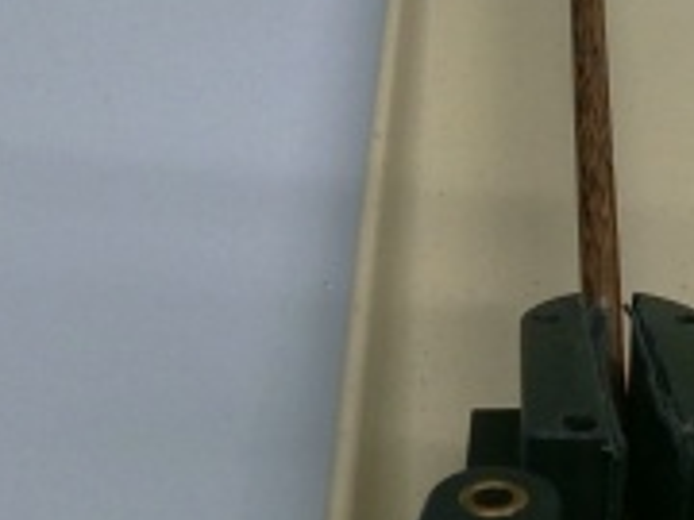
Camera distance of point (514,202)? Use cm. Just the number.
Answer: 15.1
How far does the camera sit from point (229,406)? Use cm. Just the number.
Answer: 12.7
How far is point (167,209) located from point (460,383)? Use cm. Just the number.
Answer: 5.8
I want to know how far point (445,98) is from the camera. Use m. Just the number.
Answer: 0.167
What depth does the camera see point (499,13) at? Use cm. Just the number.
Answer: 18.5
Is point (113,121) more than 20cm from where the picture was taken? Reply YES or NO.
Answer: NO
